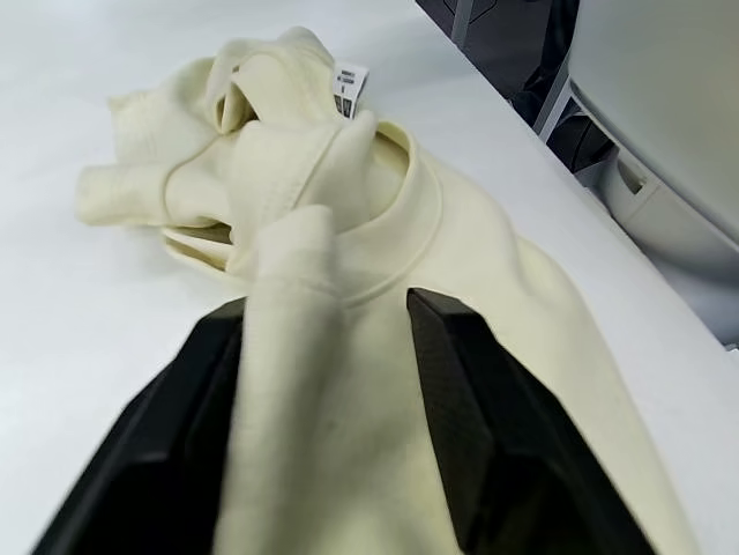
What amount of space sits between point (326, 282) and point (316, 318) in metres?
0.010

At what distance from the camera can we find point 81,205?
0.414 feet

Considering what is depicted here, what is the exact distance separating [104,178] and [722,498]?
0.731 feet

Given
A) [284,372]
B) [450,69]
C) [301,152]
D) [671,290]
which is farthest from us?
[450,69]

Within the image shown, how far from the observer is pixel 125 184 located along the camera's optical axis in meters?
0.123

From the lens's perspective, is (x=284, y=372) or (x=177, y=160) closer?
(x=284, y=372)

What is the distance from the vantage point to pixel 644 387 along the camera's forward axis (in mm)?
118

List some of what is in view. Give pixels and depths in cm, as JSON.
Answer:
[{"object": "crumpled pale-yellow cotton T-shirt", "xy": [301, 139], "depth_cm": 10.6}]

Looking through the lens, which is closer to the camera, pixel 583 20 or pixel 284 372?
pixel 284 372

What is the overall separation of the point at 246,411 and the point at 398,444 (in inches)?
1.57

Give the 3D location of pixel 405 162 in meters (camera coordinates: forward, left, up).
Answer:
(0.130, -0.014, 0.048)

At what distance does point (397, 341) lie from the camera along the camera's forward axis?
102 millimetres

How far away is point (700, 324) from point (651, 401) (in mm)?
45

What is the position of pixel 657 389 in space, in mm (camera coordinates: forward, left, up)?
(118, -98, -33)

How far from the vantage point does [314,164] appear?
9.9 cm

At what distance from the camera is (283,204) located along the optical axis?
3.73 inches

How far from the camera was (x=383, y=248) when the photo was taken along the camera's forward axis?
0.111 metres

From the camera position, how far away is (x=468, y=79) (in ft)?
0.756
